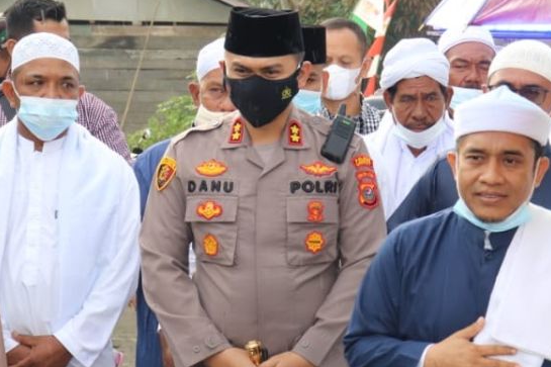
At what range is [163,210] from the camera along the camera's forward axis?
5.24m

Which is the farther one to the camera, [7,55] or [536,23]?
[7,55]

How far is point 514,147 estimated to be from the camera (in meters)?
4.40

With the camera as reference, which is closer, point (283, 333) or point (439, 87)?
point (283, 333)

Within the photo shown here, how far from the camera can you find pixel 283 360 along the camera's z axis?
194 inches

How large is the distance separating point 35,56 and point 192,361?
154cm

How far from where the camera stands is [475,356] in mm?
4245

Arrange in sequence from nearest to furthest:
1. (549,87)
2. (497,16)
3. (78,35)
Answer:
(497,16) → (549,87) → (78,35)

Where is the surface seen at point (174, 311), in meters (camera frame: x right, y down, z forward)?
(-0.34, 0.44, 5.06)

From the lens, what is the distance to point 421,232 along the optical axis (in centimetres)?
450

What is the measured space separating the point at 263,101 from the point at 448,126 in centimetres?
189

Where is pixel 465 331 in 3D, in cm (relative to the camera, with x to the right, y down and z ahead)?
(55, 43, 431)

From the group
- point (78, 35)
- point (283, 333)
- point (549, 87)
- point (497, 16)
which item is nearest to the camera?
point (497, 16)

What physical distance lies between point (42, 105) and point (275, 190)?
1.08m

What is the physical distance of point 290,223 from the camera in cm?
510

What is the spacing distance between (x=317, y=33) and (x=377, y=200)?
6.34ft

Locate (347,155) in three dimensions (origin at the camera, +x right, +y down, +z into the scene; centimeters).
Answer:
(25, -10, 525)

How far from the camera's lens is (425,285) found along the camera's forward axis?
445 cm

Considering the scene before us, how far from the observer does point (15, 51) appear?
5.92 meters

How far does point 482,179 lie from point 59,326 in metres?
1.94

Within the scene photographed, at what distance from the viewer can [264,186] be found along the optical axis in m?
5.14

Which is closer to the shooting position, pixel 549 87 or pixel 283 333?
pixel 283 333

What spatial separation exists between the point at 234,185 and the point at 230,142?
7.2 inches
